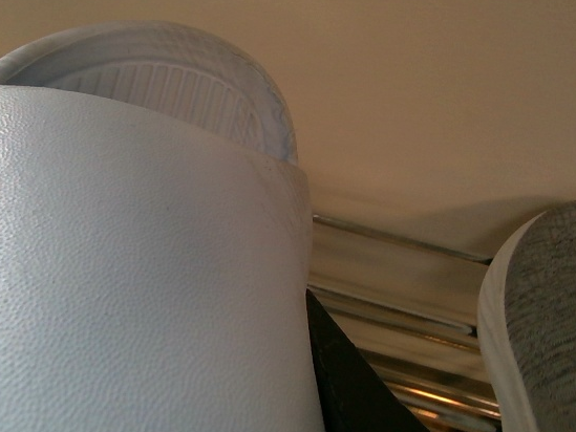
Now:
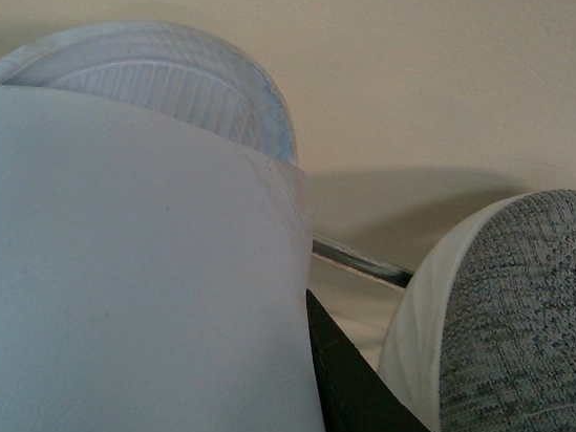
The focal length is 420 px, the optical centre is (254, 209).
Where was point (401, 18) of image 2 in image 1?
[458, 131]
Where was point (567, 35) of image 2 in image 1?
[551, 123]
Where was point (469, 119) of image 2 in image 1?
[518, 169]
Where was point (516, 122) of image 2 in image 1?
[549, 166]
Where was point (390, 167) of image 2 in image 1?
[481, 202]
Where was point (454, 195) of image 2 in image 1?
[532, 213]
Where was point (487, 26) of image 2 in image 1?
[505, 127]
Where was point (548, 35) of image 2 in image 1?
[541, 125]
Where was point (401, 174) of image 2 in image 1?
[490, 205]
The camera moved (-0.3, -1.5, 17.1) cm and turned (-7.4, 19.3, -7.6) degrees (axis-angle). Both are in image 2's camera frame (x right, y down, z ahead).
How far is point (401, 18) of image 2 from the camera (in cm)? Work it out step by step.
In image 1: (458, 131)
Lens distortion: small
With the camera's turn undone = (458, 131) rotated by (7.4, -19.3, 7.6) degrees = (317, 101)
Parallax in x = 317 - 401 = -84 px
Pixels from centre = 317 - 254 = 63 px
Depth = (focal length × move right - pixels from centre × move ahead) / parallax = (420 × (-0.3) - 63 × 17.1) / (-84) = (-126 - 1077.3) / (-84) = -1203.3 / (-84) = 14.3 cm
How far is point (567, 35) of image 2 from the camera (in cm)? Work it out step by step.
In image 1: (551, 123)
Lens distortion: small
With the camera's turn undone = (551, 123) rotated by (7.4, -19.3, 7.6) degrees = (390, 110)
Parallax in x = 390 - 567 = -177 px
Pixels from centre = 390 - 254 = 136 px
Depth = (focal length × move right - pixels from centre × move ahead) / parallax = (420 × (-0.3) - 136 × 17.1) / (-177) = (-126 - 2325.6) / (-177) = -2451.6 / (-177) = 13.9 cm
